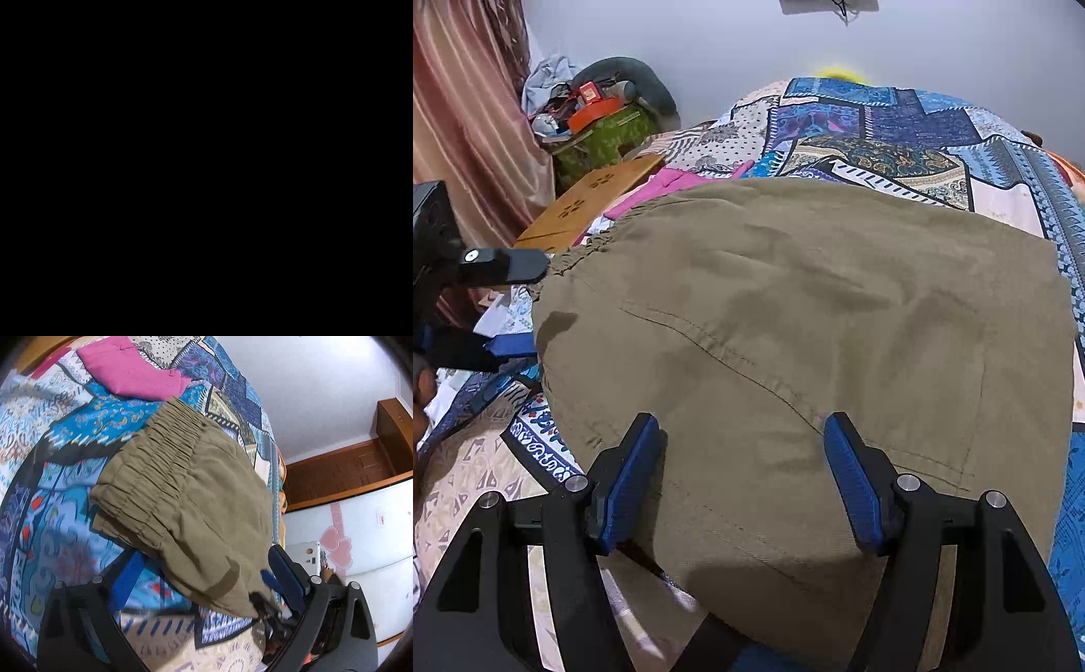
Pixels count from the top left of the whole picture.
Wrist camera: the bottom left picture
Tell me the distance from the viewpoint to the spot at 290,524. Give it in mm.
1400 mm

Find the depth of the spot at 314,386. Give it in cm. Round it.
100 cm

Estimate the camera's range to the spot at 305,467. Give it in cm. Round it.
203 cm

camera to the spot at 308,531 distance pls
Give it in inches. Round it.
49 in

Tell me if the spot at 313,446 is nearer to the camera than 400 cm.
yes

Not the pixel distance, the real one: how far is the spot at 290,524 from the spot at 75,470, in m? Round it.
1.61 m

